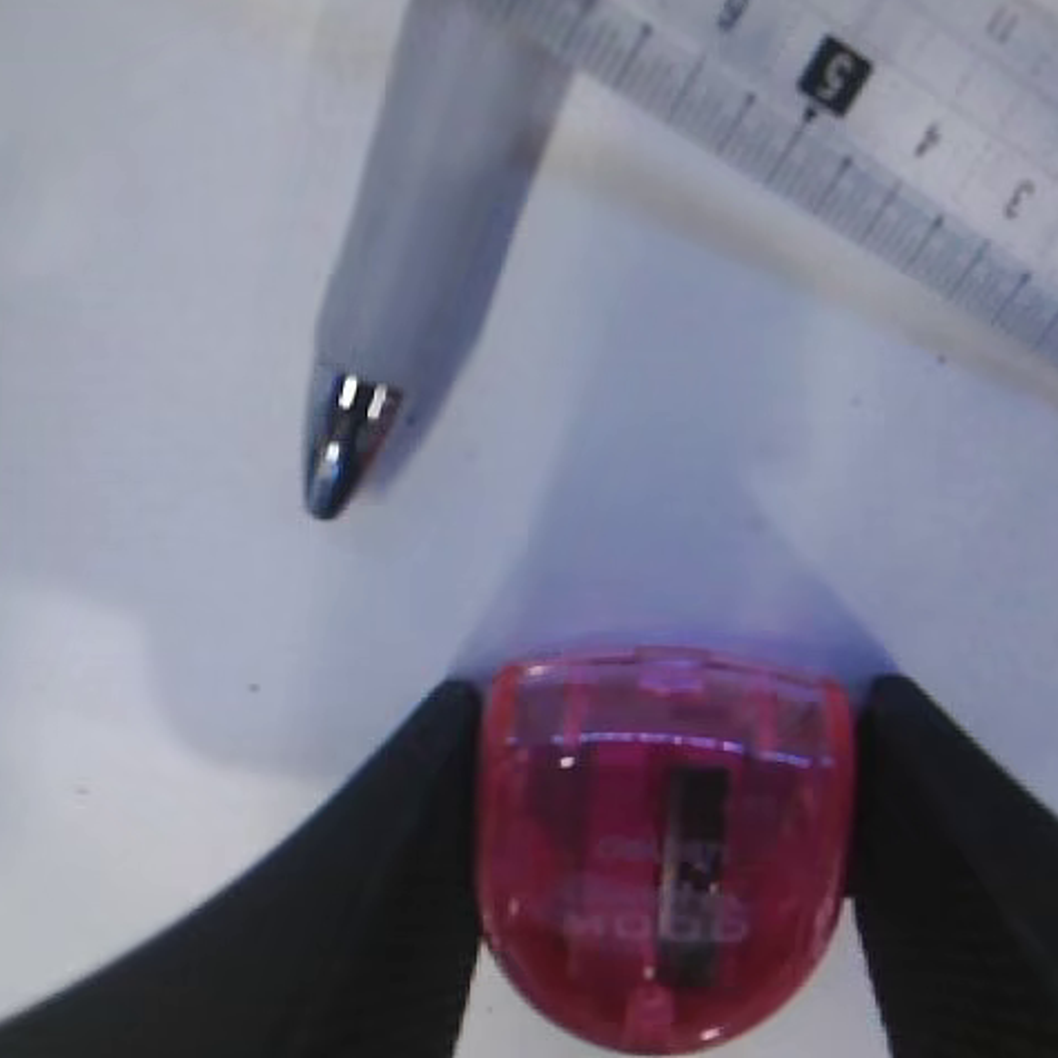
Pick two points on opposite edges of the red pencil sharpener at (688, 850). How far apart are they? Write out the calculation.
Real size ≈ 3.5 cm
Endpoints: (477, 850), (847, 850)
Size in pixels = 847 − 477 = 370 px
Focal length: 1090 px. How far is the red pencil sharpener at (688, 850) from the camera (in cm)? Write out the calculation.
Depth = focal length × real size ÷ size in pixels = 1090 × 3.5 ÷ 370 = 10.3 cm
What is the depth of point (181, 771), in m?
0.124
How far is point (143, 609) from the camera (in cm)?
11.7
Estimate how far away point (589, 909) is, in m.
0.103
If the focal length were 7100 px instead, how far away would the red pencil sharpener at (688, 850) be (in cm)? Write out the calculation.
Depth = focal length × real size ÷ size in pixels = 7100 × 3.5 ÷ 370 = 67.2 cm
